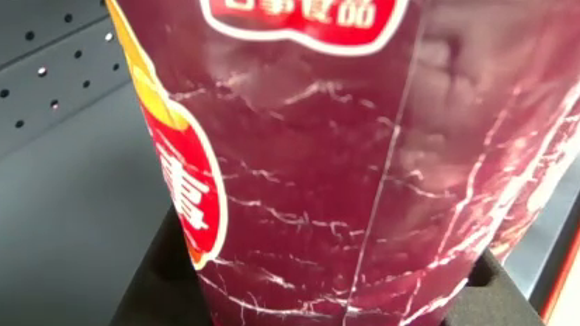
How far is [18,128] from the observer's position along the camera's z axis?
26.9 cm

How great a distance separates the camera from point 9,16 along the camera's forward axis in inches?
9.12

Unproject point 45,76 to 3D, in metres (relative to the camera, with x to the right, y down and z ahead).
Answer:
(-0.146, -0.052, 0.267)

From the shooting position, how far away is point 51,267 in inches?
9.20

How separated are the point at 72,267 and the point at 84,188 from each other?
0.165 feet

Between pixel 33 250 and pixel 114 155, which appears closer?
pixel 33 250

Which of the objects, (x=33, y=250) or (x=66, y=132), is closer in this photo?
(x=33, y=250)

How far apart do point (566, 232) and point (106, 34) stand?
31.1cm

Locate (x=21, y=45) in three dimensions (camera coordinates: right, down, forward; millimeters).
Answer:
(-148, -65, 245)

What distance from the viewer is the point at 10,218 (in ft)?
0.811

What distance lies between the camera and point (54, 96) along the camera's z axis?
27.8 centimetres

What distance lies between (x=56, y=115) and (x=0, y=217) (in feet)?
0.241

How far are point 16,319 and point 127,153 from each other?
0.367 feet

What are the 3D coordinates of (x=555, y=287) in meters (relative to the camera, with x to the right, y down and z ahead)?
(0.147, 0.069, 0.258)

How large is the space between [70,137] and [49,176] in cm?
3.2

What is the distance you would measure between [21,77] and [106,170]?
70 millimetres

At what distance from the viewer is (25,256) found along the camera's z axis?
23.5 cm

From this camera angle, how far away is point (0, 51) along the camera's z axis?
237mm

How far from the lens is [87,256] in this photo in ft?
0.787

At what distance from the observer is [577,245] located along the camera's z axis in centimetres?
27.7
